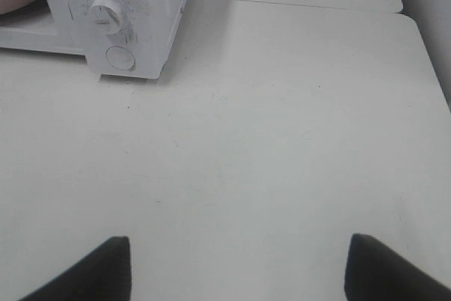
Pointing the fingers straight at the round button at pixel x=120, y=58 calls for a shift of 14.2 centimetres to the left and 2.9 centimetres up.
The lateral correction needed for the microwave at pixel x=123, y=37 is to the left.
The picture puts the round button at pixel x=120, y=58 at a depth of 47.9 centimetres.
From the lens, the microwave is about 45.3 centimetres away.
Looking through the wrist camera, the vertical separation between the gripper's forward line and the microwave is 5.5 centimetres up.
